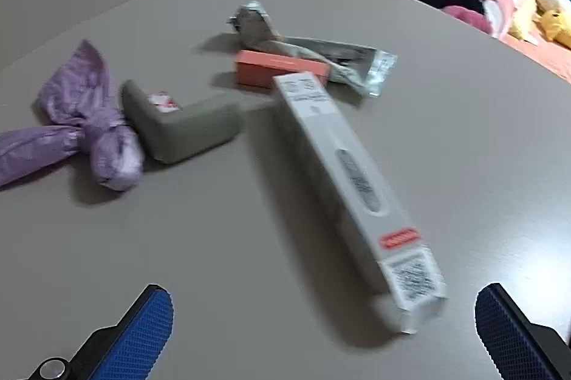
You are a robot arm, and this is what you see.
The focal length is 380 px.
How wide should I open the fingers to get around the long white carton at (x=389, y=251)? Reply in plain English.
I'd put it at 3.4 cm.
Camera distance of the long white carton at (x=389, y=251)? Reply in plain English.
16.9 cm from the camera.
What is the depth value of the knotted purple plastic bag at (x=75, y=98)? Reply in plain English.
That's 21.9 cm.
